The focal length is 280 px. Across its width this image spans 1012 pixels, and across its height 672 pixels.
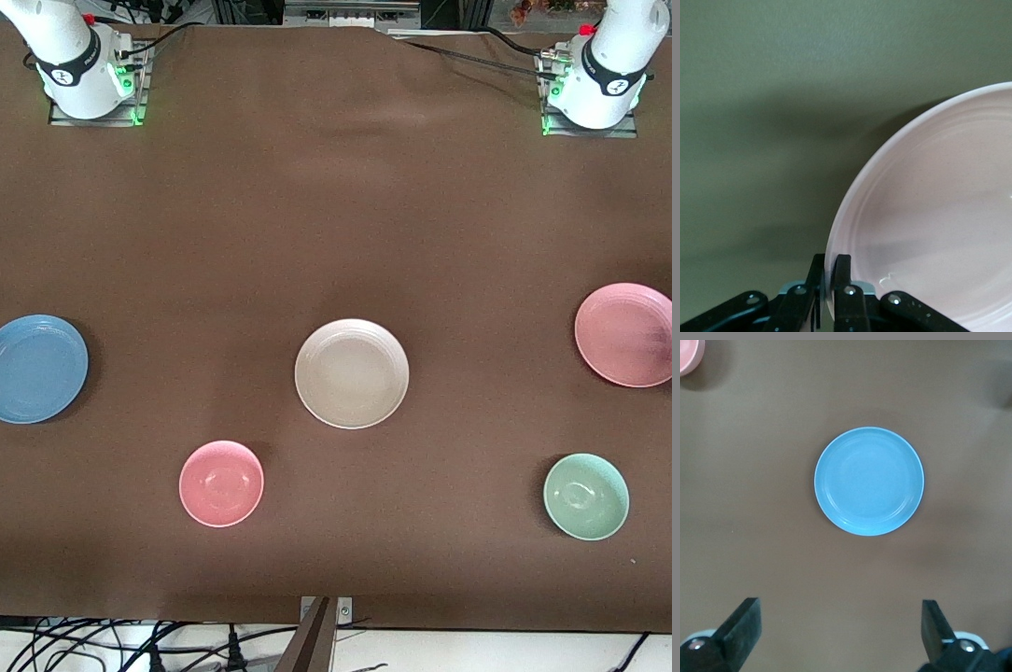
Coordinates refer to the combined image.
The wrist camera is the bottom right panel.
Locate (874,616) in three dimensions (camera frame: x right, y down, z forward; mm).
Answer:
(60, 236, 582)

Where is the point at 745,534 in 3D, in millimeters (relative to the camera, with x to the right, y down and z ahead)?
(-199, 56, 556)

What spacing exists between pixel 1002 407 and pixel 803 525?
427mm

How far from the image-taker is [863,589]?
1.866 feet

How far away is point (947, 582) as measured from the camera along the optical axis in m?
0.56

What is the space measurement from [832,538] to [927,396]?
1.037 ft

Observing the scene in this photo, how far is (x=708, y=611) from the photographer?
0.60 m

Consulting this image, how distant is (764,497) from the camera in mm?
536

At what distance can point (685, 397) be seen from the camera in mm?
502

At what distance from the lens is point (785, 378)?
0.48 m

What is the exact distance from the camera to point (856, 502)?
0.52m

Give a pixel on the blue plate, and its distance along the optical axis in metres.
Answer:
[869, 481], 0.512 metres

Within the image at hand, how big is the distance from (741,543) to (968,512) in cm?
45.2

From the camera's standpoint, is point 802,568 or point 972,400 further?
point 802,568

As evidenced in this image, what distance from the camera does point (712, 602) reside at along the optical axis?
597 millimetres

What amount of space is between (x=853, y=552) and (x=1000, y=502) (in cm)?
30.2

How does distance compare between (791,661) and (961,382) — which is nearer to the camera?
(961,382)

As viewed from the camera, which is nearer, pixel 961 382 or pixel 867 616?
pixel 961 382
